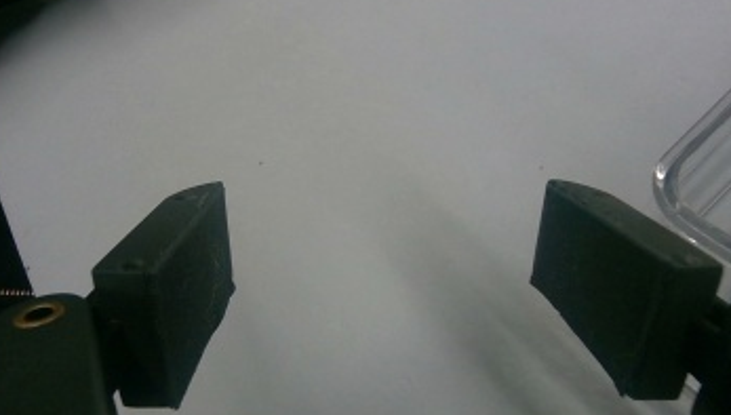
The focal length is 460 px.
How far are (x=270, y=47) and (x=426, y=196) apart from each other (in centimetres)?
11.9

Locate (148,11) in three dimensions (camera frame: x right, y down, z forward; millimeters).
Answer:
(-130, -117, 271)

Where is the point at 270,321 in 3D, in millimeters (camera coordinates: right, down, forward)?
(-34, 41, 163)

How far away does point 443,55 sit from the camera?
20.0 centimetres

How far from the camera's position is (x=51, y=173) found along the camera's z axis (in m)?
0.228

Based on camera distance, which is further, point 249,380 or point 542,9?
point 542,9

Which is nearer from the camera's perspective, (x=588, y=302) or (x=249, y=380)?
(x=588, y=302)

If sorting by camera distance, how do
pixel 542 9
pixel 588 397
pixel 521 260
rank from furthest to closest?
pixel 542 9
pixel 521 260
pixel 588 397

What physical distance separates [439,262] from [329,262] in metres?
0.040

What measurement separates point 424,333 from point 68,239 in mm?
168

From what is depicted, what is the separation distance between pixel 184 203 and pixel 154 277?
26mm

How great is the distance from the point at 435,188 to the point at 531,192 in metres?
0.034

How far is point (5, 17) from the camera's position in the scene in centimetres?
31.2

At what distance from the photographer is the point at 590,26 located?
0.188 metres

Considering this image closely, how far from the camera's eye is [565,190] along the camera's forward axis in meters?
0.097

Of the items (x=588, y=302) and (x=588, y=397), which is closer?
(x=588, y=302)

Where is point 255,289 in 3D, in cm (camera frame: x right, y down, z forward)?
(-4.1, 3.1, 17.0)

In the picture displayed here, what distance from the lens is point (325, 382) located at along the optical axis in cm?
14.9

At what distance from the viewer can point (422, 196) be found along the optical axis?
0.561ft

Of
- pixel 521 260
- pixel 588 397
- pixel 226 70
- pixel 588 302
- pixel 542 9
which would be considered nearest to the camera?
pixel 588 302

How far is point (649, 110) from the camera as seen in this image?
6.51 inches

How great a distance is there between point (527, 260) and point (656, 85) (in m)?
0.083

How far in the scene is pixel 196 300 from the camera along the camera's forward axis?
83 mm
